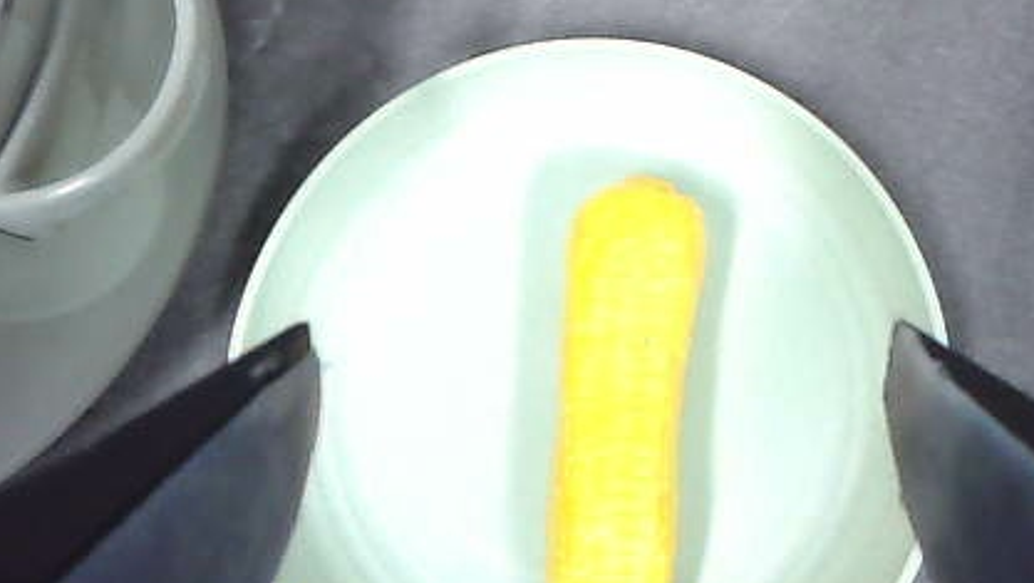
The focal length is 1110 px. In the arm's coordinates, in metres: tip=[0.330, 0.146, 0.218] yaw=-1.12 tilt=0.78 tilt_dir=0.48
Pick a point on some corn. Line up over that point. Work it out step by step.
Corn: pixel (626, 437)
Spot straight below the gripper: (617, 491)
Offset right in the picture ≈ 0.002 m
Offset up in the picture ≈ 0.013 m
Picture right, in the arm's axes = (cos(yaw), sin(yaw)) = (cos(-1.12), sin(-1.12)) = (0.436, -0.900)
Picture up, in the arm's axes = (-sin(yaw), cos(yaw)) = (0.900, 0.436)
Move = offset right × picture right + offset up × picture up = 0.002 × (0.436, -0.900) + 0.013 × (0.900, 0.436) = (0.013, 0.004) m
Target = tip + move = (0.330, 0.146) + (0.013, 0.004) = (0.343, 0.150) m
Length of the move = √(0.013² + 0.004²) = 0.014 m
Already lined up (within 0.02 m)? 0.014 < 0.02, so yes
